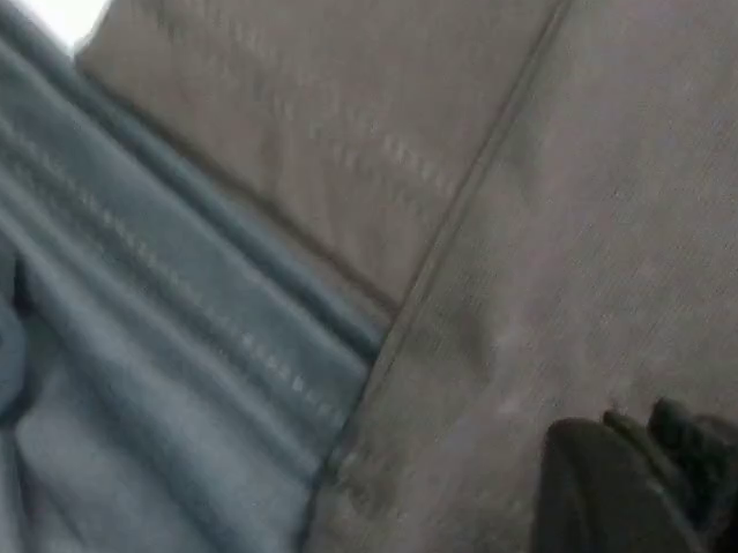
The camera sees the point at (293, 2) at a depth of 17.0 cm.
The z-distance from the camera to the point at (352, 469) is 16.9 cm.
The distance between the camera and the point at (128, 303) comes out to 16.9 cm.
